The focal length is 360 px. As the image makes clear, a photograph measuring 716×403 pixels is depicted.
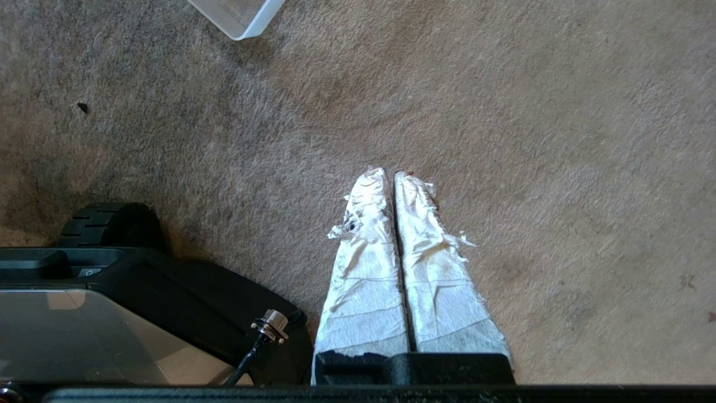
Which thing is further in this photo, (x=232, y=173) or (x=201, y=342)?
(x=232, y=173)

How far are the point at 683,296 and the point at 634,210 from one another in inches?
7.61

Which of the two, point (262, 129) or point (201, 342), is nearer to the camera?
point (201, 342)

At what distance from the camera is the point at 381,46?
466 millimetres

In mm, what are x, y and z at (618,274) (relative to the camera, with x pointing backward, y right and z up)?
(-568, 417, -112)

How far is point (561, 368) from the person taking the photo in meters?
0.619

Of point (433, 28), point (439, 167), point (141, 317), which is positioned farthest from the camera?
point (439, 167)

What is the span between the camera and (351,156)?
20.12 inches

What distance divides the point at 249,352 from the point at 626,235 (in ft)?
1.854

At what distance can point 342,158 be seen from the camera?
1.679ft

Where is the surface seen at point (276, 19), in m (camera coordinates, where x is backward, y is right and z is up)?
(-0.458, -0.105, 0.237)

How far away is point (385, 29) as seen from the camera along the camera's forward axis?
460mm

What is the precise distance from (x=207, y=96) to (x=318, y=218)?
0.745ft

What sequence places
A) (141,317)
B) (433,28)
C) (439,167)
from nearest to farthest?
1. (141,317)
2. (433,28)
3. (439,167)

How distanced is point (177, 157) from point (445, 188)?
0.389 m

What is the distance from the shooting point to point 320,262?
56.1cm

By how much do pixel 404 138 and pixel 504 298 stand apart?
0.306 meters

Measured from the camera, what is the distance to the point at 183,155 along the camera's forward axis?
0.514 metres

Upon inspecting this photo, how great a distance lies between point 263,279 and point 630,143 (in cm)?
57.8

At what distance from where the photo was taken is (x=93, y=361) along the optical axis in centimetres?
31.5

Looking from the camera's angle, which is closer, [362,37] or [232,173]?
[362,37]

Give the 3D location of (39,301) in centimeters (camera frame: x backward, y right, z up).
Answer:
(-28.7, -25.6, -7.8)

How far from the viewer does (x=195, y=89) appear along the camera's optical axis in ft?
1.592
